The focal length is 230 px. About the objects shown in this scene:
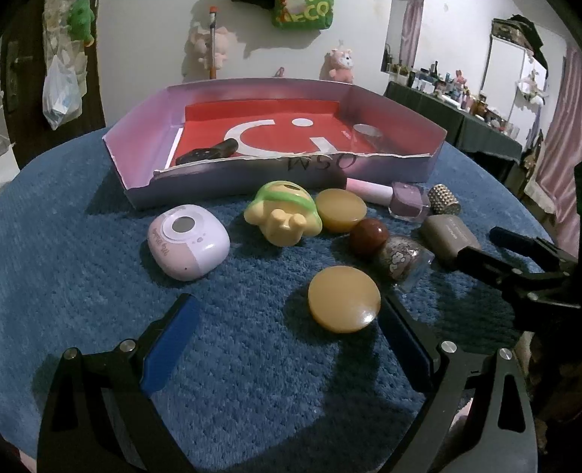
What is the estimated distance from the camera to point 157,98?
0.722ft

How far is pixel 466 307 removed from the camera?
12.2 centimetres

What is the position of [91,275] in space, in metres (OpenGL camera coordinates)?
(-0.134, -0.027, -0.112)

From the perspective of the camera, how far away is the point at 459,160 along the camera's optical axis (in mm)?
329

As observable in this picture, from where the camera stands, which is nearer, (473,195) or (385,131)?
(473,195)

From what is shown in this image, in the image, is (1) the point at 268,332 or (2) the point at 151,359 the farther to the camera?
(1) the point at 268,332

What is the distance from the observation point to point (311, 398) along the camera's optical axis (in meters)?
0.086

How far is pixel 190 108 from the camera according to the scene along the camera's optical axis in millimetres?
288

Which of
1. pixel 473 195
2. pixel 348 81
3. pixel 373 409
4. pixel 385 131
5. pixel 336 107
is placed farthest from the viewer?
pixel 348 81

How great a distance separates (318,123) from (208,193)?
23.4cm

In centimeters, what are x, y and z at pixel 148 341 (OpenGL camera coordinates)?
(-5.2, -3.9, -6.7)

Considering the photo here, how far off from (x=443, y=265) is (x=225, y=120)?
33.2 cm

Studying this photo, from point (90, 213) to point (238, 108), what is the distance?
0.258m

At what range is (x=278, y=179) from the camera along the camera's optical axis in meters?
0.174

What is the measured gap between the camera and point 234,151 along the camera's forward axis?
23.3cm

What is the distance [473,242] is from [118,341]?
0.245 metres

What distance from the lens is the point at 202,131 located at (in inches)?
11.01
